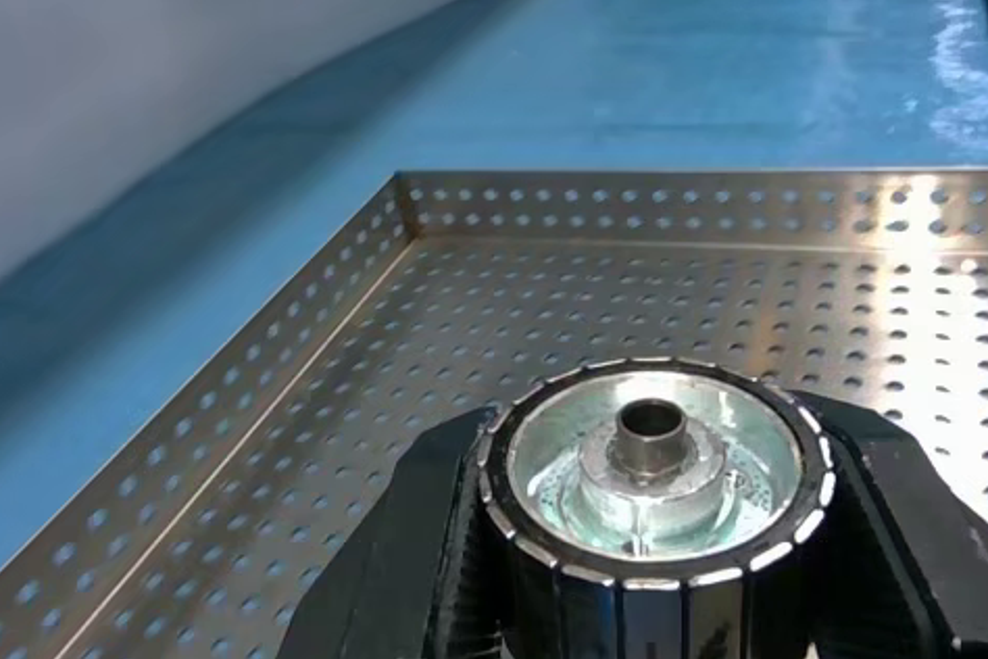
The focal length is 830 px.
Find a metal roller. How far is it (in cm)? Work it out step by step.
Position in the image: (655, 491)
Endpoints: (509, 571), (823, 514)
Size in the image = sqrt((823 - 509)^2 + (571 - 514)^2) = 319 px
Actual size ≈ 2.9 cm
Depth = focal length * actual size / size in the image = 830 * 2.9 / 319 = 7.5 cm
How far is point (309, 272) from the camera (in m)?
0.37
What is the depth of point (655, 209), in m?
0.39
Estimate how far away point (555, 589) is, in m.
0.07
